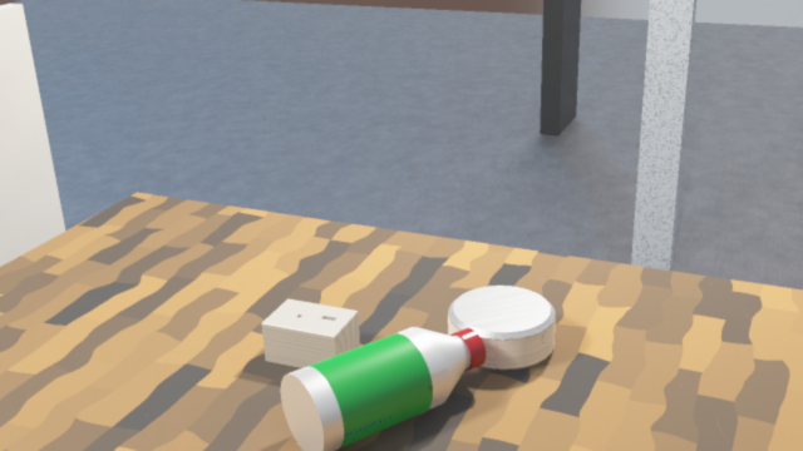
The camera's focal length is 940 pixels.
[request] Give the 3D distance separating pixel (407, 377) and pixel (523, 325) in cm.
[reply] 12.5
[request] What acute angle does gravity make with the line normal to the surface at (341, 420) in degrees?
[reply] 78
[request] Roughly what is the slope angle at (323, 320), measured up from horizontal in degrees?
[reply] 3
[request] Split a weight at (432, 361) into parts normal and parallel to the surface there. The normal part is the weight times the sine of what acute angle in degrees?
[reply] 40
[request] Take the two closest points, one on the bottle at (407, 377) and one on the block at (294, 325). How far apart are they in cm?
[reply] 4.0
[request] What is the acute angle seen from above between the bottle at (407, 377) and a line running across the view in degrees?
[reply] 35
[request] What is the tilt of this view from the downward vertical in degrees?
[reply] 67
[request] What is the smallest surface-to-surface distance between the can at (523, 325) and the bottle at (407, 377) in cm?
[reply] 0.8
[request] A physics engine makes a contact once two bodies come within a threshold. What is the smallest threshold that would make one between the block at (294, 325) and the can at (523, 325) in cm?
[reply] 7.2
